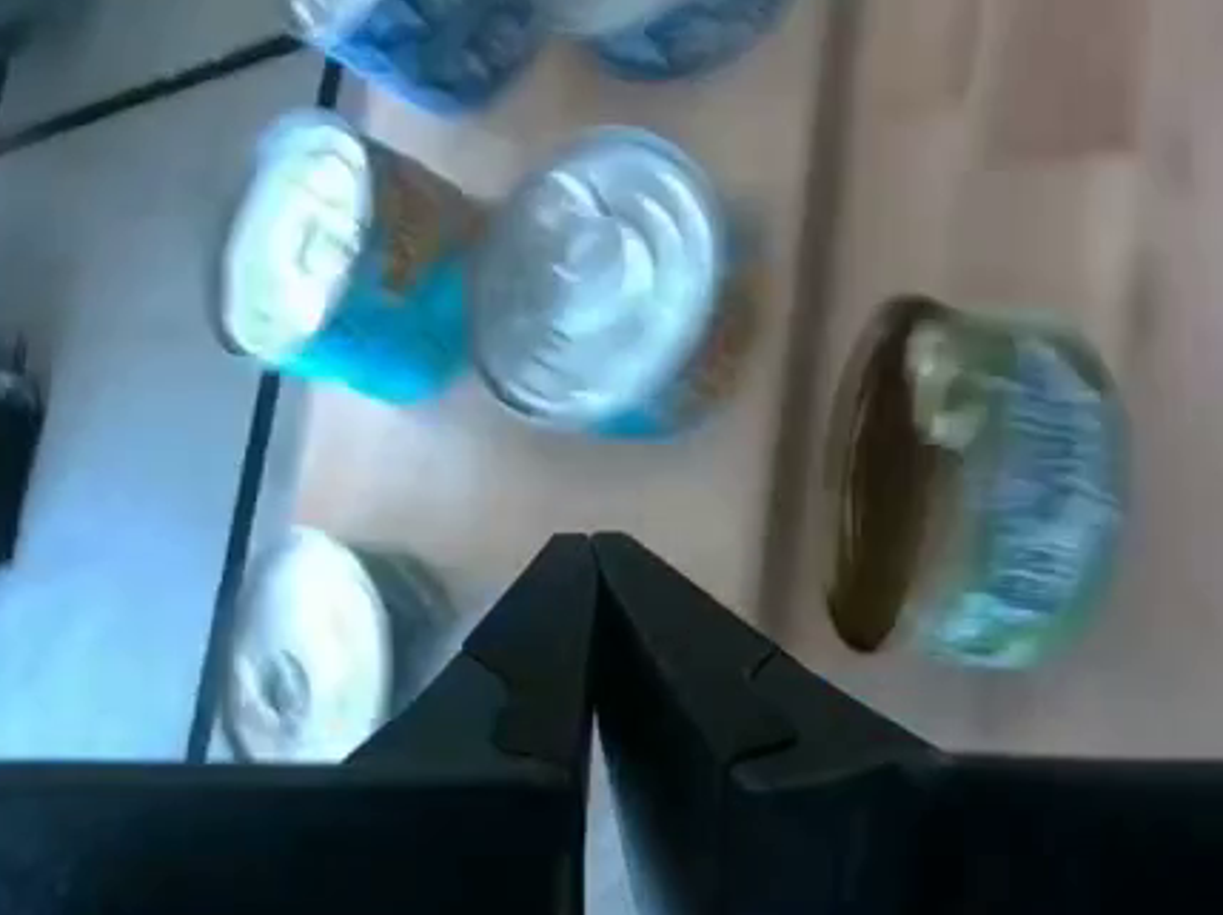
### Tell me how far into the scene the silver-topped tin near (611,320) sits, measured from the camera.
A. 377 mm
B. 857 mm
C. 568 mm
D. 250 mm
D

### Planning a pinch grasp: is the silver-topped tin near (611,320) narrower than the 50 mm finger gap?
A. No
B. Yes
A

